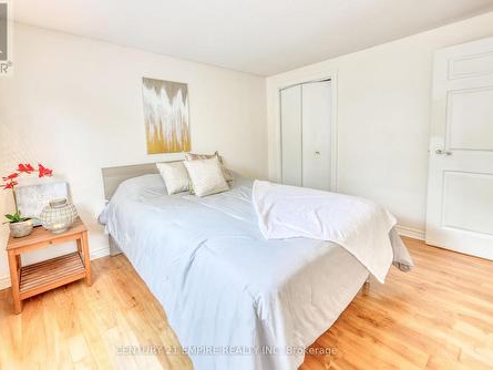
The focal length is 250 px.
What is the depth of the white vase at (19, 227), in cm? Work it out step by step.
Opposite edges: (9, 231), (33, 226)
Physical size ≈ 18.1 cm
Apparent size = sqrt((33 - 9)^2 + (231 - 226)^2) = 25 px
Distance from the camera = focal length * physical size / apparent size = 250 * 18.1 / 25 = 181.0 cm
